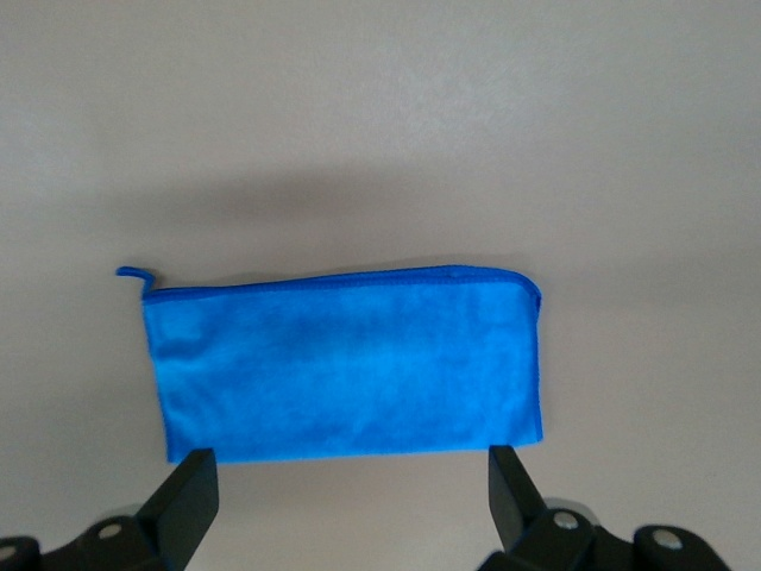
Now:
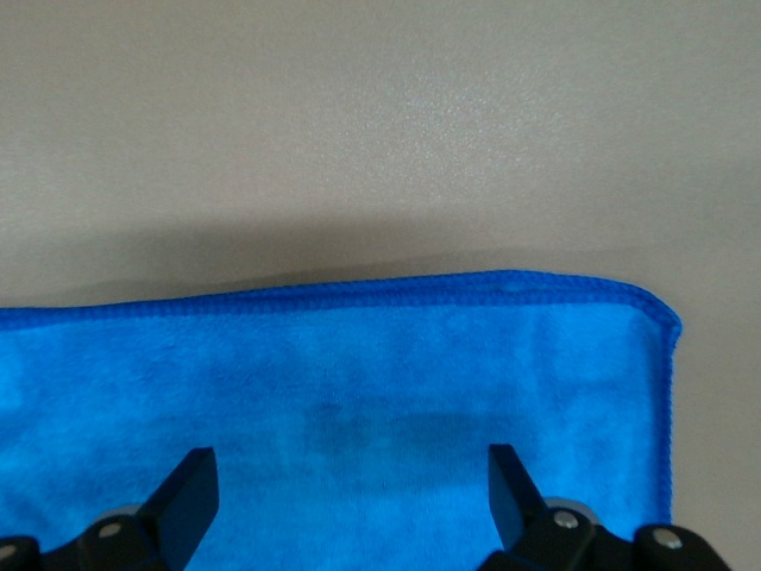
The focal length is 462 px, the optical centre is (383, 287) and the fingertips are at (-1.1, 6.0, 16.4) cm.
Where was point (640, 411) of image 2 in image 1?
[524, 337]
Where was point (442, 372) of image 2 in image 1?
[419, 318]
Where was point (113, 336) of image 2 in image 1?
[250, 301]
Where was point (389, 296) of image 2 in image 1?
[391, 279]
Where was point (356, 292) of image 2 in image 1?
[374, 277]
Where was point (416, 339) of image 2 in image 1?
[406, 301]
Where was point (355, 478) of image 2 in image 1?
[374, 374]
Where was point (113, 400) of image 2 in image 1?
[249, 334]
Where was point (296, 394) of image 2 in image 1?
[343, 330]
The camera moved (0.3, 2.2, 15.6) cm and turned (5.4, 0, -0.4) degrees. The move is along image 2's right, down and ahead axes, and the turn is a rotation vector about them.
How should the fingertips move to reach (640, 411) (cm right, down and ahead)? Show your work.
Match in image 1: (524, 337)
Lens distortion: small
Corrected for the turn = (524, 337) rotated by (-5.4, 0, 0.4) degrees = (526, 383)
Shift in x = 526 - 640 = -114 px
Pixels from centre = 526 - 383 = 143 px
Depth = (focal length * move right - pixels from centre * move ahead) / shift = (462 * 0.3 - 143 * 15.6) / (-114) = (138.6 - 2230.8) / (-114) = -2092.2 / (-114) = 18.4 cm
Right of the camera = (x - centre x) * depth / focal length = (640 - 383) * 18.4 / 462 = 10.2 cm
Down from the camera = (y - centre y) * depth / focal length = (411 - 287) * 18.4 / 462 = 4.9 cm
From the fingertips = (right, down, depth) - fingertips = (10.2, 4.9, 18.4) - (-1.1, 6.0, 16.4) = (11.3, -1.1, 2.0) cm
Would closing now pinch that exact spot? no
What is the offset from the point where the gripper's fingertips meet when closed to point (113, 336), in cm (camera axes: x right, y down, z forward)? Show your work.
Match in image 1: (250, 301)
Lens distortion: small
Corrected for the turn = (250, 301) rotated by (-5.4, 0, 0.4) degrees = (249, 344)
Shift in x = 249 - 113 = 136 px
Pixels from centre = 249 - 383 = -134 px
Depth = (focal length * move right - pixels from centre * move ahead) / shift = (462 * 0.3 - (-134) * 15.6) / 136 = (138.6 - (-2090.4)) / 136 = 2229 / 136 = 16.4 cm
Right of the camera = (x - centre x) * depth / focal length = (113 - 383) * 16.4 / 462 = -9.6 cm
Down from the camera = (y - centre y) * depth / focal length = (336 - 287) * 16.4 / 462 = 1.7 cm
From the fingertips = (right, down, depth) - fingertips = (-9.6, 1.7, 16.4) - (-1.1, 6.0, 16.4) = (-8.5, -4.3, 0.0) cm
Would closing now pinch that exact spot? no
